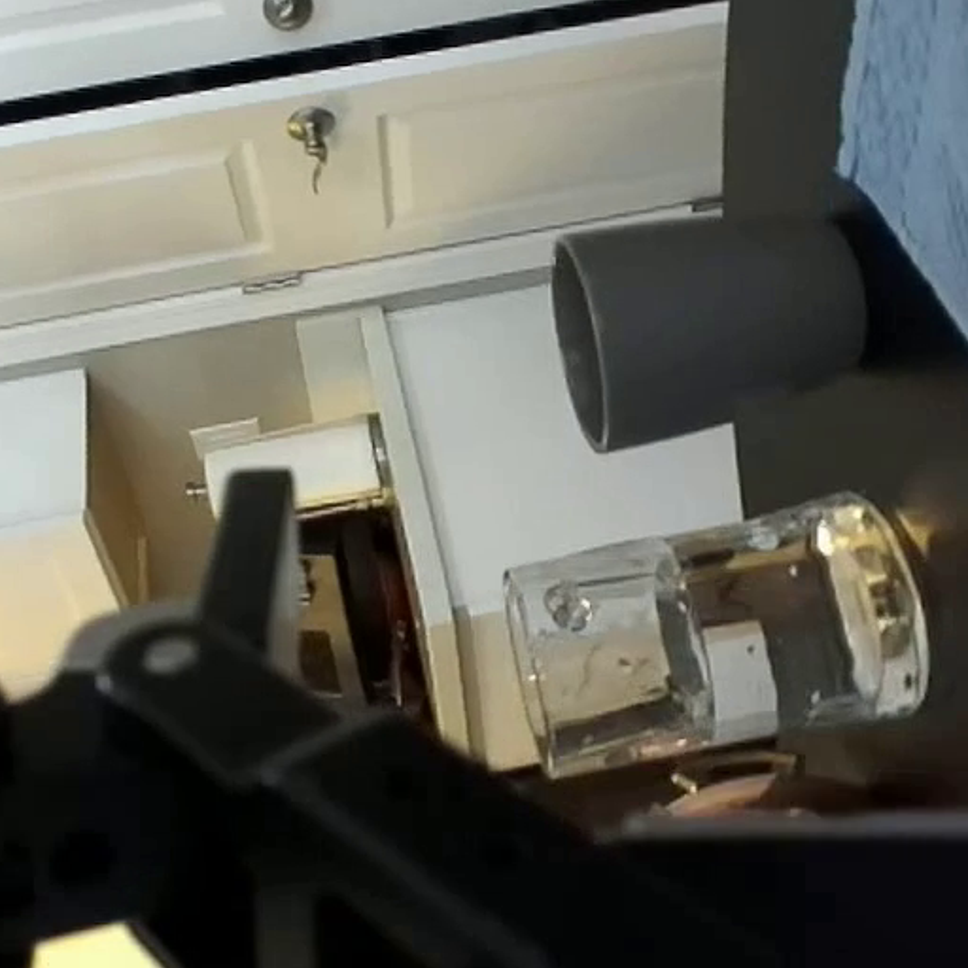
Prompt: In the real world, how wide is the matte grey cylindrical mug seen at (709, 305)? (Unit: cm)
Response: In reality, the matte grey cylindrical mug seen at (709, 305) is 8.0 cm wide.

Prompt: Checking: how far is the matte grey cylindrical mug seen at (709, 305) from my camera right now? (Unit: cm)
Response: The distance between the lens and the matte grey cylindrical mug seen at (709, 305) is 52.0 cm.

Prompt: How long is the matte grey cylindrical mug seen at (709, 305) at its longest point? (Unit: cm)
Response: The estimate for the length of the matte grey cylindrical mug seen at (709, 305) is 12.3 cm.

